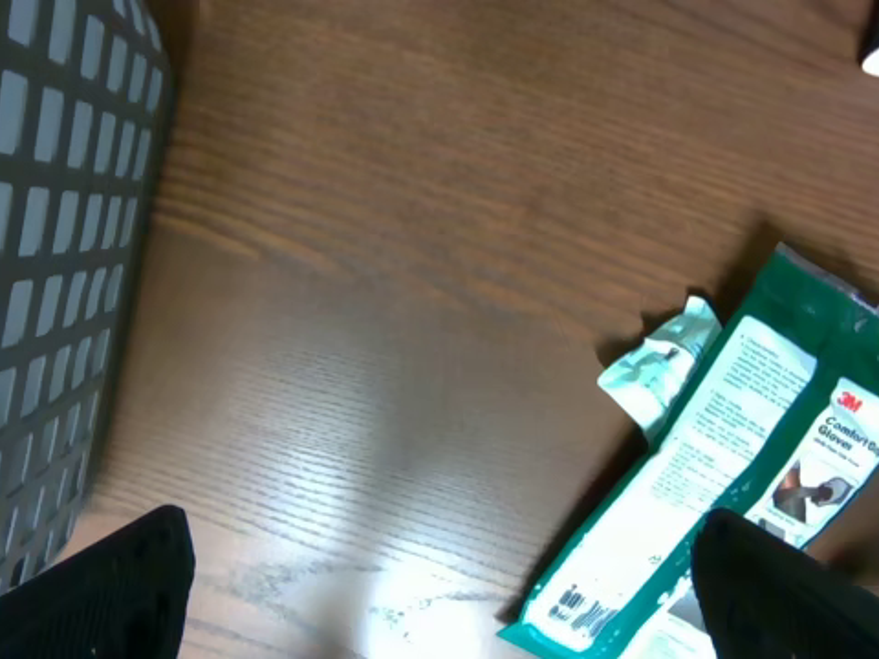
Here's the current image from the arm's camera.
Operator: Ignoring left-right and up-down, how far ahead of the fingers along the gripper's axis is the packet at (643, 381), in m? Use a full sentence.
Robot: Counting only the direction the gripper points, the packet at (643, 381) is ahead of the jaw tips by 0.239 meters.
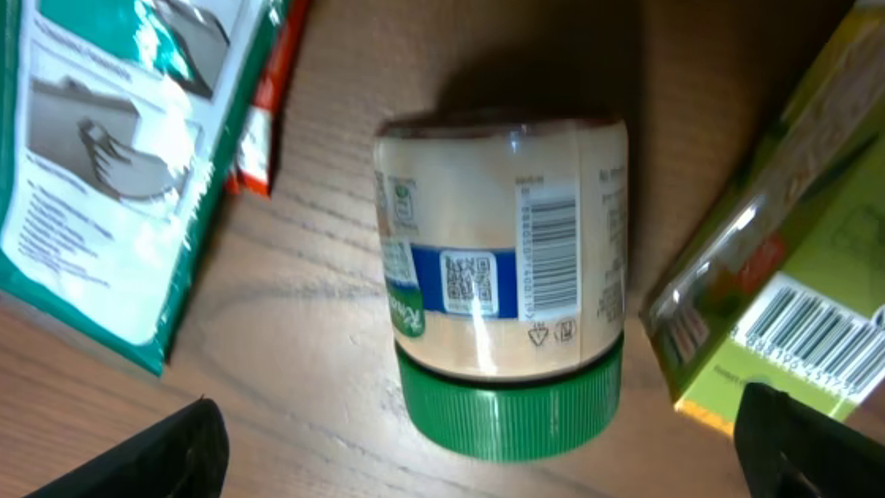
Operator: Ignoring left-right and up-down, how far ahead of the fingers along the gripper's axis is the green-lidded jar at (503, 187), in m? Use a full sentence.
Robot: Counting only the direction the gripper points, the green-lidded jar at (503, 187) is ahead of the jaw tips by 0.030 meters.
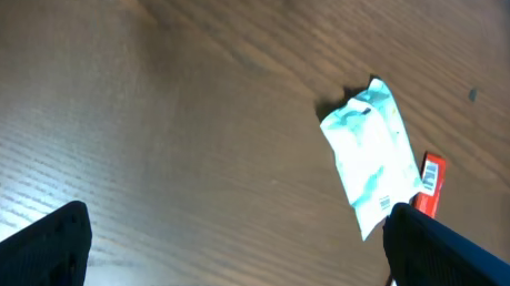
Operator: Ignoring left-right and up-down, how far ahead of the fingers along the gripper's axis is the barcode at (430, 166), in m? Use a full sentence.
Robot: Counting only the direction the gripper points, the barcode at (430, 166) is ahead of the jaw tips by 0.236 meters.
